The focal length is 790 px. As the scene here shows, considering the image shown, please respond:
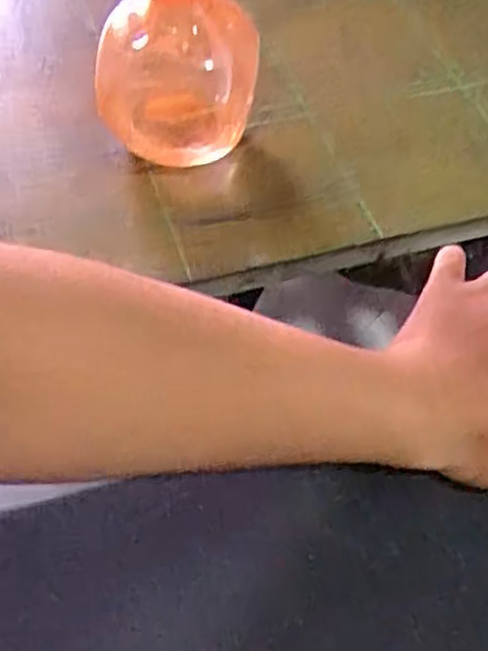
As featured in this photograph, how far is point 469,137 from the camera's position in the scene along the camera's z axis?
442 mm

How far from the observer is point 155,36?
0.387 m

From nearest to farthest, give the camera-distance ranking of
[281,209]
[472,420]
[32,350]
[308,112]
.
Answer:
[32,350] < [472,420] < [281,209] < [308,112]

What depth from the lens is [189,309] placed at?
25.0 centimetres

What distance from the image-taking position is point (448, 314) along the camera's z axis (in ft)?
1.097

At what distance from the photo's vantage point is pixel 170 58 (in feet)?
1.298

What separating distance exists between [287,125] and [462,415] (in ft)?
0.707

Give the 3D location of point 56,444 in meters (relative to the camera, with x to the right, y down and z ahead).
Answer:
(-0.054, 0.034, 0.228)

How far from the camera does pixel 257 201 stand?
15.89 inches

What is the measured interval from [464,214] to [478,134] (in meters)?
0.056

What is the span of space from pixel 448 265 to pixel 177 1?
0.176 meters

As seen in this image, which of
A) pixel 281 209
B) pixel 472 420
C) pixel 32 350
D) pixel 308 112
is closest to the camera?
pixel 32 350

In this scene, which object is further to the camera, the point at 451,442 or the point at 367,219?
the point at 367,219

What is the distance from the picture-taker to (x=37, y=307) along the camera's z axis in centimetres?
21.4

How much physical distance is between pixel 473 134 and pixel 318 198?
0.102 metres

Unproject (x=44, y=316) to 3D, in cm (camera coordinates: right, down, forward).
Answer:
(-5.5, -0.2, 21.4)

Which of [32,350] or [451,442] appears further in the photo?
[451,442]

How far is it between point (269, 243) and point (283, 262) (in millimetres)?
12

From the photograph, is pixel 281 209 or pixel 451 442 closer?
pixel 451 442

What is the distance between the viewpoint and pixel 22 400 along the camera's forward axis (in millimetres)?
215

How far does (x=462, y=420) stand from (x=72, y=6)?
38.2 centimetres

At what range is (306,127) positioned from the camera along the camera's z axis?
0.442 m

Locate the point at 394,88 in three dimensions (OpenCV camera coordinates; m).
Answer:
(0.086, -0.135, 0.445)
